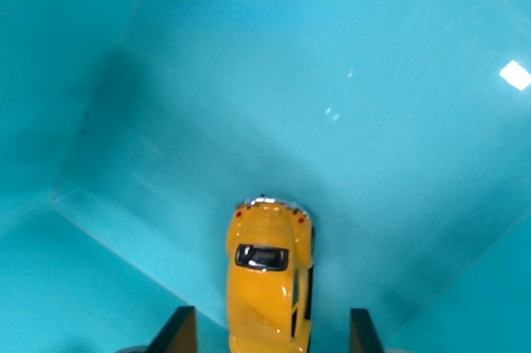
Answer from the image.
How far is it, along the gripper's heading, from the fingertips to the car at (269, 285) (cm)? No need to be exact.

The axial distance from the jaws to the car at (269, 285) is 3 centimetres.

